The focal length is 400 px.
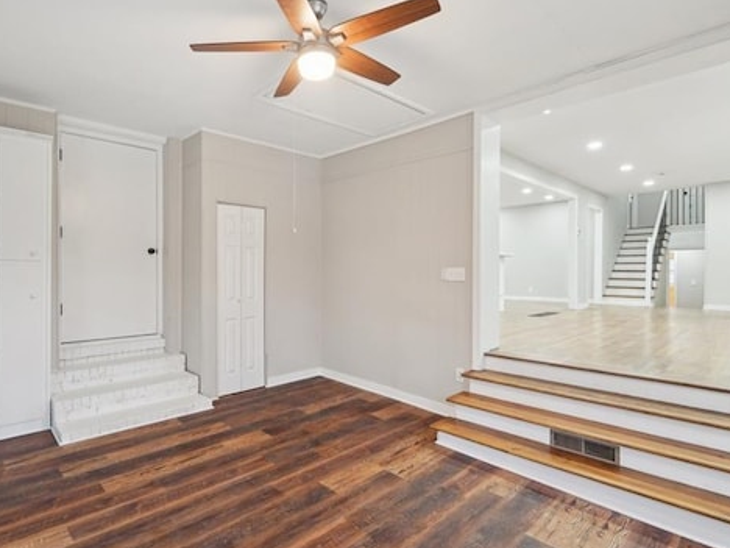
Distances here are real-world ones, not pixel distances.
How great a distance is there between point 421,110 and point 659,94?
2.22 m

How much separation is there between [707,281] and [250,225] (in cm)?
940

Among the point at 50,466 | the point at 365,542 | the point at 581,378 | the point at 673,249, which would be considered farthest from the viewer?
the point at 673,249

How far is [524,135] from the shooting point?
5.28 meters

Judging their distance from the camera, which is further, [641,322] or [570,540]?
[641,322]

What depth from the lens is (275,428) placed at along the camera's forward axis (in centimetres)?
356

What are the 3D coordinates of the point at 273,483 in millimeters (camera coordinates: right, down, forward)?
(-638, 1414, 2676)

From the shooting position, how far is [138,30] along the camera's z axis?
2344 mm

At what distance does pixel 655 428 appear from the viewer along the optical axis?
2.96 m

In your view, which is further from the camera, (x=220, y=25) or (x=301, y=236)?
(x=301, y=236)

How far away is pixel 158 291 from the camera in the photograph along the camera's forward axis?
14.6ft

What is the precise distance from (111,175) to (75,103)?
88 cm

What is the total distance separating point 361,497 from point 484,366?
183cm

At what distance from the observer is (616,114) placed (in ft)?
15.1

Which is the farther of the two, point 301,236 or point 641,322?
point 641,322

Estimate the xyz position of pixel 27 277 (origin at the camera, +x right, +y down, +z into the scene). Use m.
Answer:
(-2.88, 0.03, 3.05)

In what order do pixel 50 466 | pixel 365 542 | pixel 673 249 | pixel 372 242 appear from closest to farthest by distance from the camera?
pixel 365 542 < pixel 50 466 < pixel 372 242 < pixel 673 249

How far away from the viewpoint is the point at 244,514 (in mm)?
2327

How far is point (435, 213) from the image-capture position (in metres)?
4.21

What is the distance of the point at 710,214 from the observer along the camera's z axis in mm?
9078

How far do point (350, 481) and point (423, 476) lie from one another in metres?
0.53

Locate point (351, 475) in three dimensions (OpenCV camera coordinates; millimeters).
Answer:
(-119, 1412, 2850)

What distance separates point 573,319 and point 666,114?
3.63 metres
